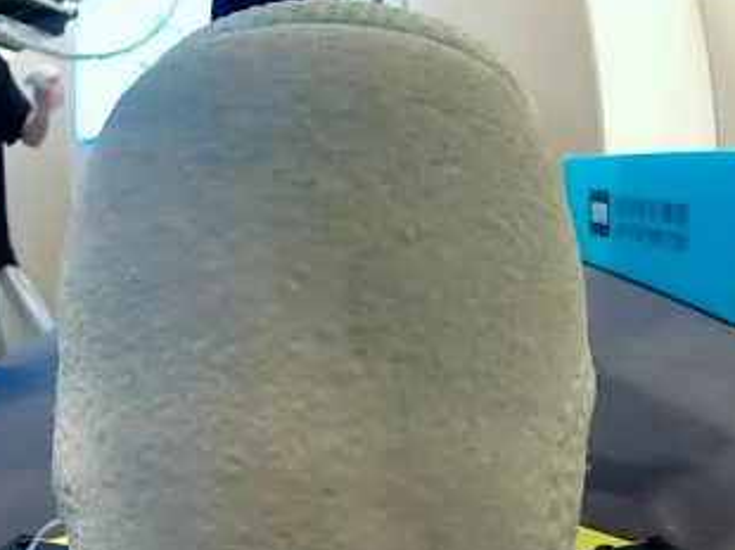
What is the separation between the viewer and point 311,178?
5.3cm

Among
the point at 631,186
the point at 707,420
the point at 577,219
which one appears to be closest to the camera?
the point at 707,420

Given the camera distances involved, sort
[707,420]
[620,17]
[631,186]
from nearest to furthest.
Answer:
[707,420]
[631,186]
[620,17]

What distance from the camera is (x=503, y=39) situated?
1.635 metres

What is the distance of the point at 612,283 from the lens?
19.66 inches

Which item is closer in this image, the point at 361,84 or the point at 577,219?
the point at 361,84

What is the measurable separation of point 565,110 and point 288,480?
179.3 centimetres

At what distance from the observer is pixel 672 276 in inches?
16.45

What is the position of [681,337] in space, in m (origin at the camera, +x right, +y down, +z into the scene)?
(0.233, 0.040, 0.316)

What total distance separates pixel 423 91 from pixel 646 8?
206.8cm

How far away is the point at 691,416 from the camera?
0.675 feet

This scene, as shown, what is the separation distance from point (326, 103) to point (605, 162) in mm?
569

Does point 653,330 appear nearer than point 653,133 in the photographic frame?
Yes

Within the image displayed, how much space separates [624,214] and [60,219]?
217.8 centimetres

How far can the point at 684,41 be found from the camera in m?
1.599

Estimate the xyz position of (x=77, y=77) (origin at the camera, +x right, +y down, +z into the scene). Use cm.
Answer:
(-118.3, -86.4, 171.4)

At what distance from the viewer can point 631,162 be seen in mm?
476

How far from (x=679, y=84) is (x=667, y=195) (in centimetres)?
168.0

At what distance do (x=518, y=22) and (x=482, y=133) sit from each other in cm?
186.0

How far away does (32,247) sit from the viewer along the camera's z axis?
1.883 metres

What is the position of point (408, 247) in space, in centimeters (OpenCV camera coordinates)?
(0.4, -0.3, 5.2)

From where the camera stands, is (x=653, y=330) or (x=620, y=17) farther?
(x=620, y=17)

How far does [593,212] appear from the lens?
0.575 metres
